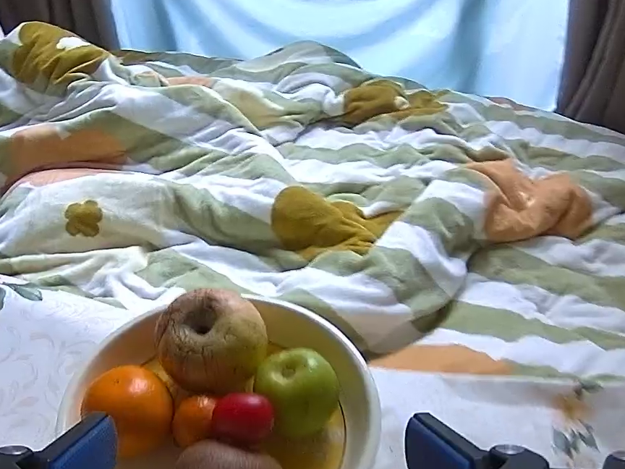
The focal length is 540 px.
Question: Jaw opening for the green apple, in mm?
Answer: 42 mm

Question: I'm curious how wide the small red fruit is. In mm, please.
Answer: 34 mm

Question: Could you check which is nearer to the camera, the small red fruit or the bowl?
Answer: the small red fruit

